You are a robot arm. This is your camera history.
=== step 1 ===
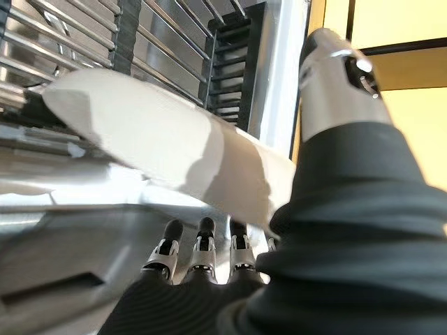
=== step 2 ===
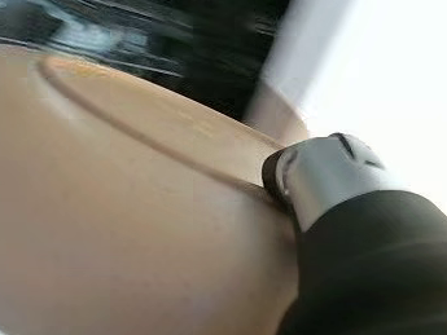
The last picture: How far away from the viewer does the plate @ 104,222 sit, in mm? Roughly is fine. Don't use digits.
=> Eighty millimetres.
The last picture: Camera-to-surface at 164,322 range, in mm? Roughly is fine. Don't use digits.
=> Seventy-four millimetres.
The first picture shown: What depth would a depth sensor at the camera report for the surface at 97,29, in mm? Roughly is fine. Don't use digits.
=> One hundred seventy-five millimetres.
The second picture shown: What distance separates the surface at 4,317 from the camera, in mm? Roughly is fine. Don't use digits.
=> Seventy-two millimetres.
